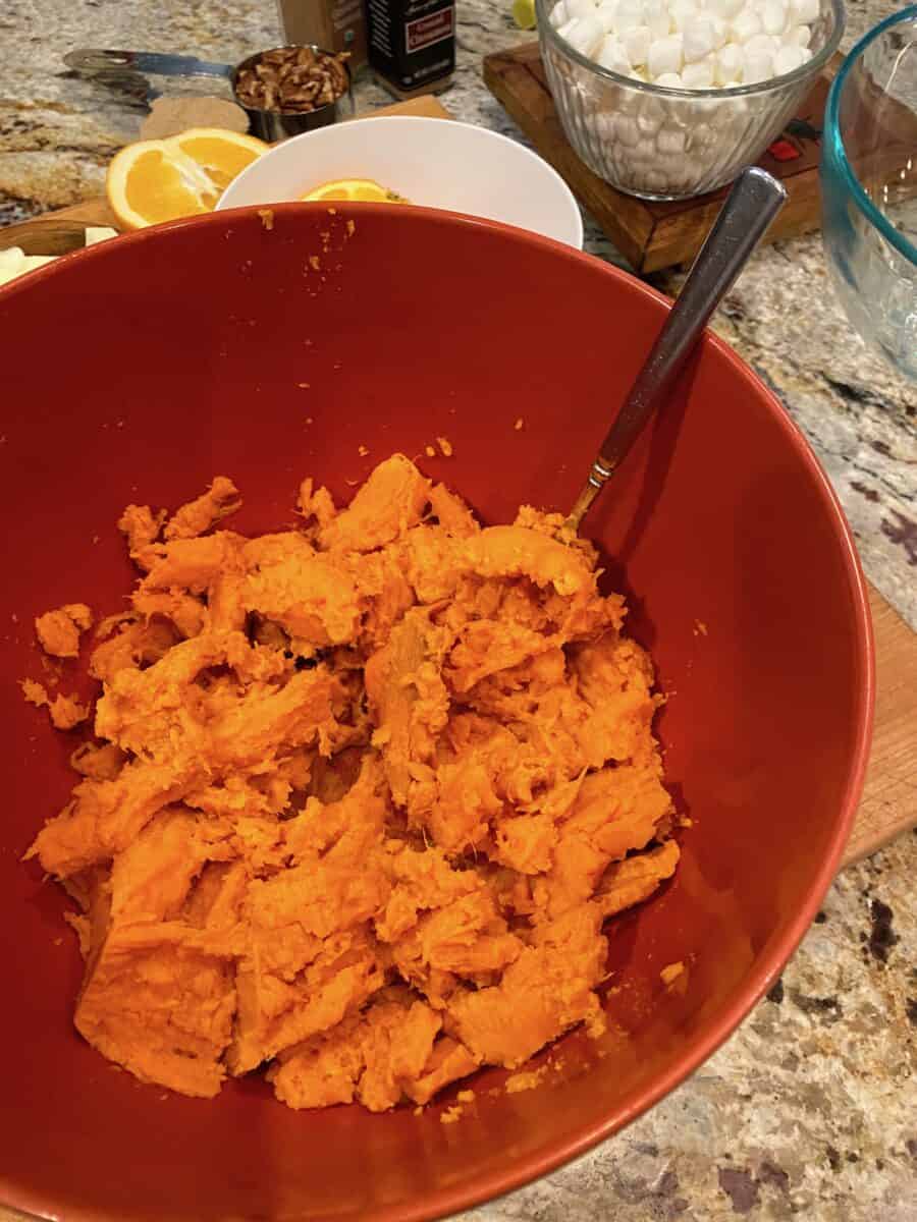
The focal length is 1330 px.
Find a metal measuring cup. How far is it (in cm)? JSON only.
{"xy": [225, 71], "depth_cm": 65.1}
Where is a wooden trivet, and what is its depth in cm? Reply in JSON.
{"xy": [646, 216], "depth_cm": 58.7}
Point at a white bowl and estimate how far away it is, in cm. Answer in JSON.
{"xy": [418, 170], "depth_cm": 60.6}
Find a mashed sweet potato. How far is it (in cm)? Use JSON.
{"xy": [356, 796], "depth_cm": 44.7}
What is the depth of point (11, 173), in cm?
64.0
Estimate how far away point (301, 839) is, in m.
0.437
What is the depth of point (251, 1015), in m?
0.416
